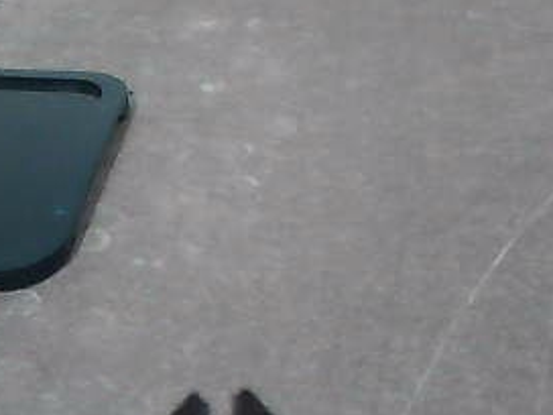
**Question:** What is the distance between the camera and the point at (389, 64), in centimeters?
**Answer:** Its depth is about 48 cm.

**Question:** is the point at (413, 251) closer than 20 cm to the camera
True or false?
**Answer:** False

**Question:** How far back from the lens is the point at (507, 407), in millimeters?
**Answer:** About 282 mm from the camera.

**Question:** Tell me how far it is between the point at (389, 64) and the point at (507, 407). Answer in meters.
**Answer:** Approximately 0.24 m.

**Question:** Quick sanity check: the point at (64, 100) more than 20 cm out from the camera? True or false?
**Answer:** True

